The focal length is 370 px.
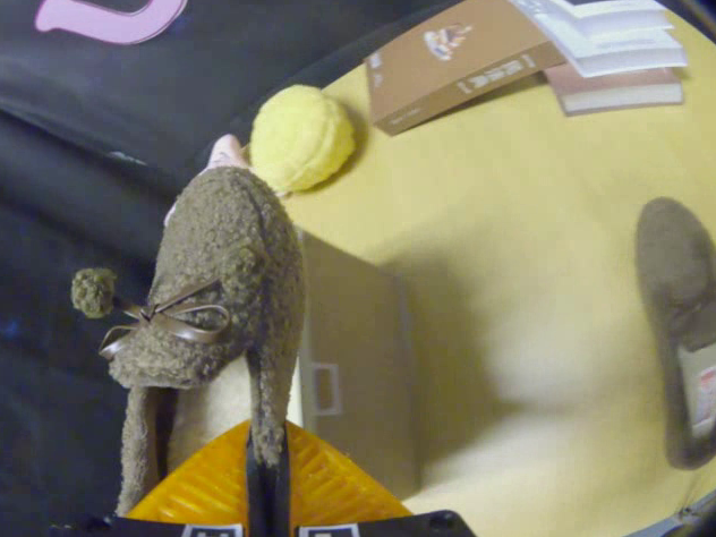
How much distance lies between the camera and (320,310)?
261mm

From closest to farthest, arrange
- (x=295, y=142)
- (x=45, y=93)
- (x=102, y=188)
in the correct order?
1. (x=295, y=142)
2. (x=45, y=93)
3. (x=102, y=188)

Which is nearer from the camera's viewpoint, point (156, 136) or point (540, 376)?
point (540, 376)

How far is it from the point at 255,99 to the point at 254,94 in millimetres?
17

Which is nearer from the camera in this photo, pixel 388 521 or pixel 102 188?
pixel 388 521

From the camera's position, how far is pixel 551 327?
0.298 m

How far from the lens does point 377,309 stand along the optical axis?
341mm

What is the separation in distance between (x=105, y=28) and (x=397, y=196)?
0.752 metres

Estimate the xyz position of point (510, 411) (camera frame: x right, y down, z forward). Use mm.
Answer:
(144, 142, 293)

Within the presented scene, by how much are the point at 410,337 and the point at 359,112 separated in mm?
405

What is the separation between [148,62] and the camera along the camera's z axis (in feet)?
2.060

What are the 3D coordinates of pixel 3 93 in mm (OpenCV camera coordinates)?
(-870, -562, 519)

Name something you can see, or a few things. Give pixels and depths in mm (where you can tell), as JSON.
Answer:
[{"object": "yellow table", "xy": [538, 233], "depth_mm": 331}, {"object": "box", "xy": [357, 369], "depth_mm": 275}, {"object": "fuzzy brown shoe", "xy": [215, 296]}, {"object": "yellow ball", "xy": [303, 137], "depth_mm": 457}]

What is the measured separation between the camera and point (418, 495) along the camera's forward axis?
30.6 centimetres

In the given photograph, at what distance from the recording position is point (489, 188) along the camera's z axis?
378 millimetres

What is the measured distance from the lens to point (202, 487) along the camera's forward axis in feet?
0.265

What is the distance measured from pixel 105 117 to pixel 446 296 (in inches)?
37.67

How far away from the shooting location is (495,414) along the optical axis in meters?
0.301
